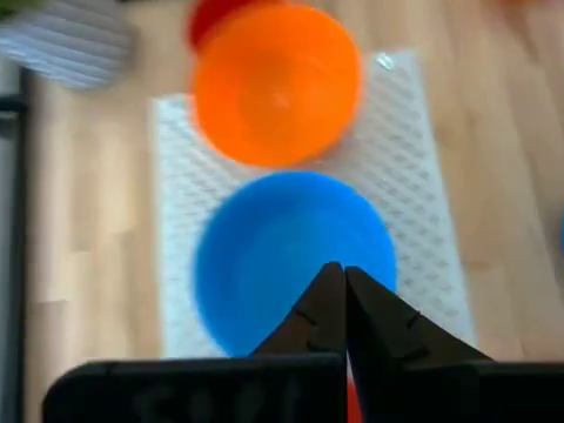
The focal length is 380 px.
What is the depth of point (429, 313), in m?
0.253
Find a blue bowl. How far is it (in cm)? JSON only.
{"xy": [295, 223], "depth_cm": 26.5}
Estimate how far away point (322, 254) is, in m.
0.261
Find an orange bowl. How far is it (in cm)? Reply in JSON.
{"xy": [277, 80], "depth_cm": 29.4}
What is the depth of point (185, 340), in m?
0.274
